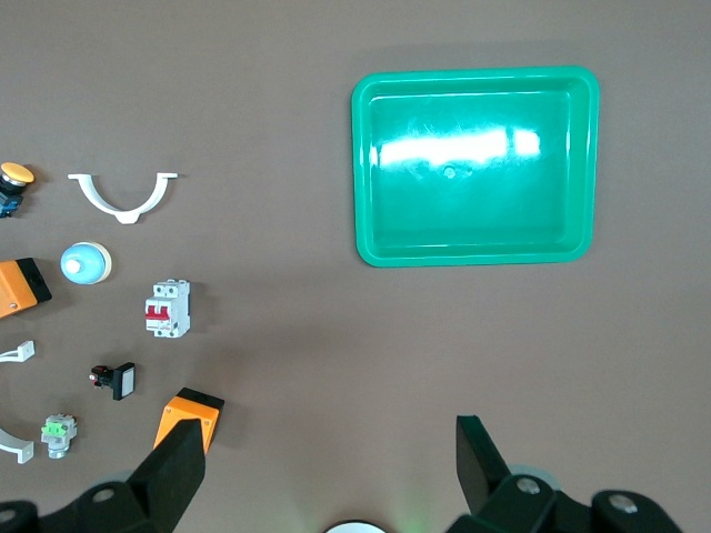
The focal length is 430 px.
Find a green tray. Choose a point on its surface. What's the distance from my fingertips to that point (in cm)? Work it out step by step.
Where the fingertips would meet: at (329, 424), depth ≈ 16.4 cm
Green tray: at (474, 160), depth ≈ 61.5 cm
Ahead = object depth − fingertip depth = 61.5 − 16.4 = 45.1 cm
Right of the fingertips ≈ 17.8 cm
Down from the fingertips ≈ -21.4 cm
Total distance = √(ahead² + right² + down²) = √(45.1² + 17.8² + (-21.4)²) = 53.0 cm
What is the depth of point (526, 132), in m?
0.61
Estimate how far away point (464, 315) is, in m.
0.65
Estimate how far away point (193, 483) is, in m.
0.14
